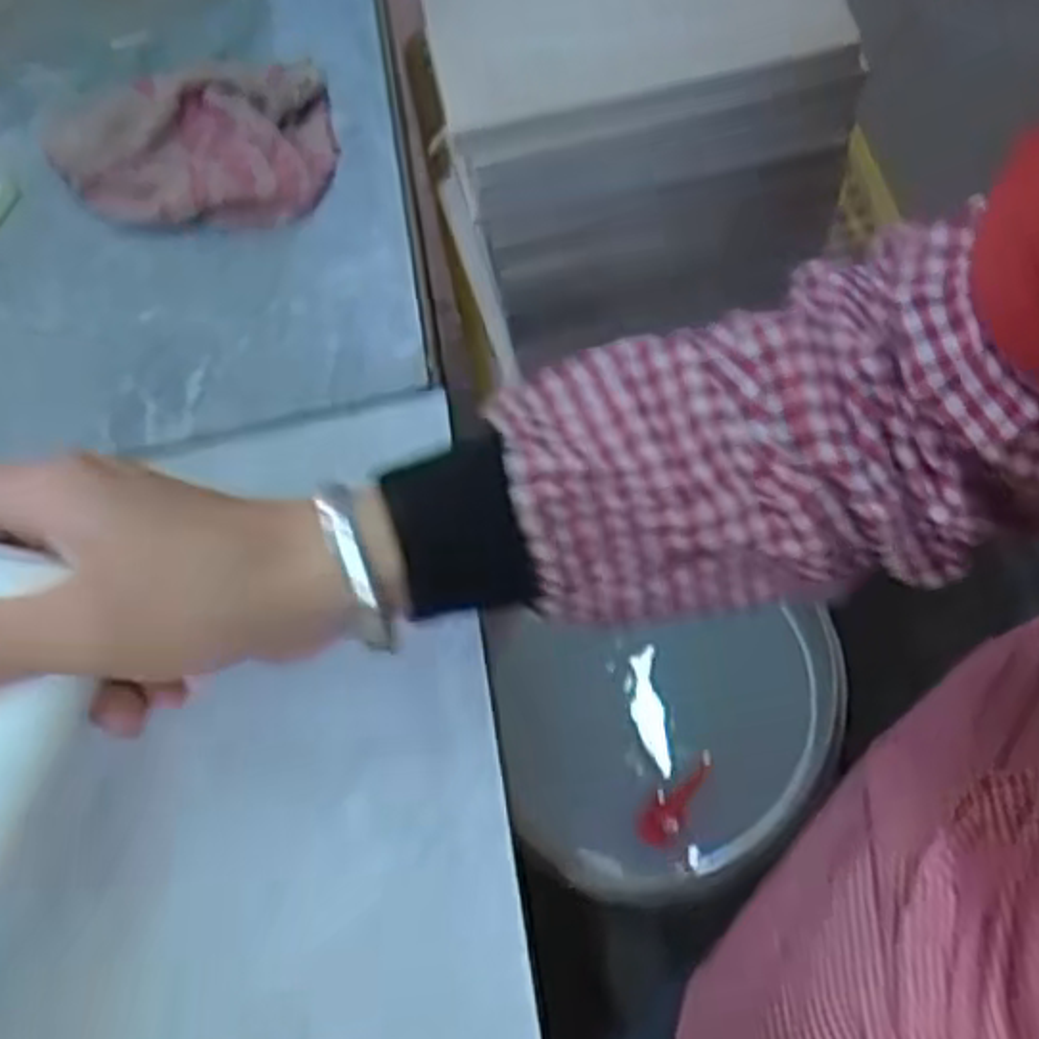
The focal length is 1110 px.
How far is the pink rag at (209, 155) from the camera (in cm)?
54.4
